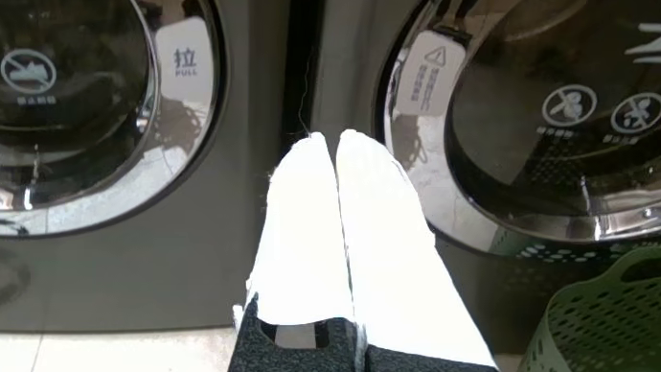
The camera is separated from the surface at (139, 72) by 62.7 centimeters.
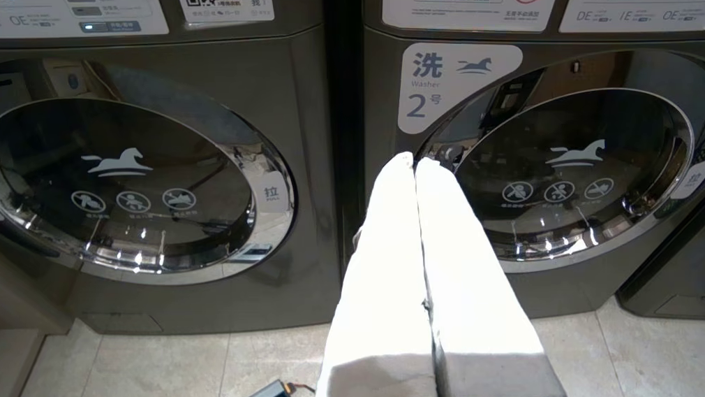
The camera is separated from the surface at (539, 13) by 51.4 centimeters.
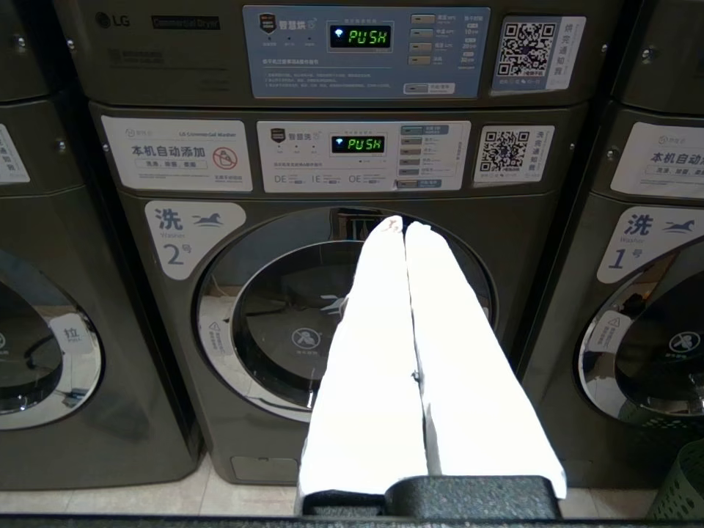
The camera is separated from the surface at (242, 175) by 66.8 centimeters.
